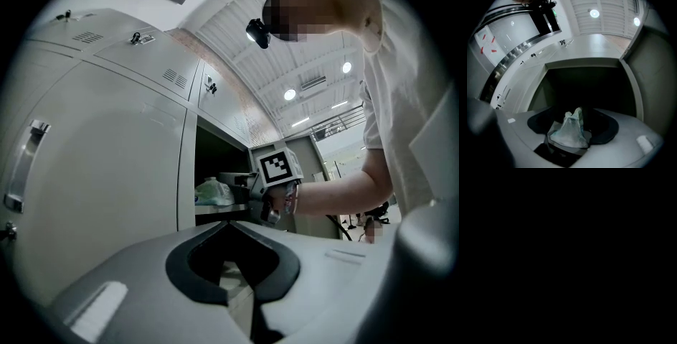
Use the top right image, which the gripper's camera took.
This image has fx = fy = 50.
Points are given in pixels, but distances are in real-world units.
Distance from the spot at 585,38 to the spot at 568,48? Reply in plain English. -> Looks like 17.2 cm.
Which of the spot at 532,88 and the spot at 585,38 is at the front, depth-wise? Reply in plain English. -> The spot at 532,88 sits closer.
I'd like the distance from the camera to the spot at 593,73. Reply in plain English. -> Its depth is about 15.6 cm.
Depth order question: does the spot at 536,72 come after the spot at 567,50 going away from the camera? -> no
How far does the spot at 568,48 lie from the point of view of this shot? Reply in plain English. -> Close to 19.7 cm.
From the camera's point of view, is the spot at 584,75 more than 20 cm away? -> no
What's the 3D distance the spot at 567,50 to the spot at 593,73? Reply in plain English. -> ~13.7 cm
